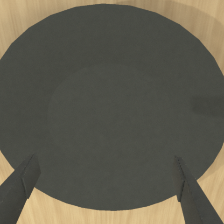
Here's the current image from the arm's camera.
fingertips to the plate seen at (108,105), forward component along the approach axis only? 7.7 cm
